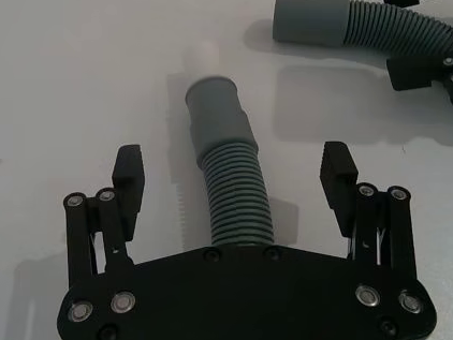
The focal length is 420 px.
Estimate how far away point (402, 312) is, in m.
0.092
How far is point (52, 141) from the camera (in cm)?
16.5
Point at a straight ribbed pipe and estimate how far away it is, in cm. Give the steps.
Location: (224, 161)
Endpoints: (200, 168), (258, 156)
Apparent size = √((258 − 200)² + (168 − 156)²) = 59 px
Actual size ≈ 2.2 cm
Depth = focal length × actual size ÷ apparent size = 420 × 2.2 ÷ 59 = 15.7 cm
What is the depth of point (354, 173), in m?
0.144
